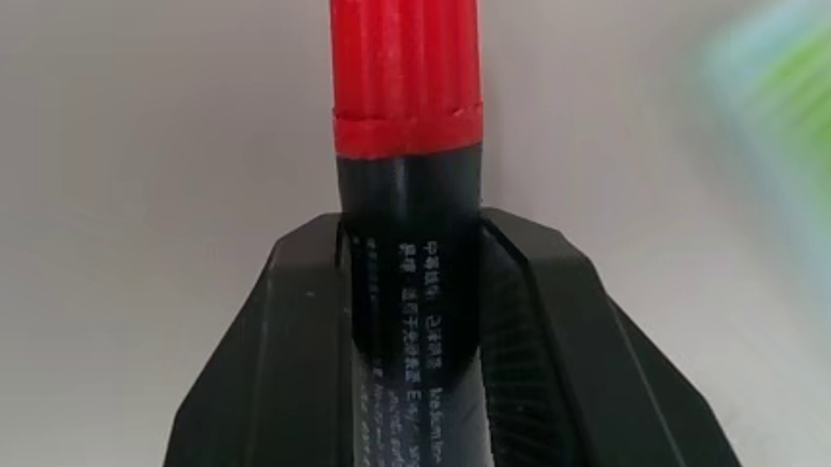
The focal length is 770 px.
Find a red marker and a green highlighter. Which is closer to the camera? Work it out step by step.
Red marker: at (408, 110), depth ≈ 8.3 cm
Green highlighter: at (799, 89), depth ≈ 11.6 cm
Comparison: 8.3 < 11.6
Answer: red marker
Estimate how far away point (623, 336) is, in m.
0.068
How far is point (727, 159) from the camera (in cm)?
11.5
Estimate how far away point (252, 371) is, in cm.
6.6
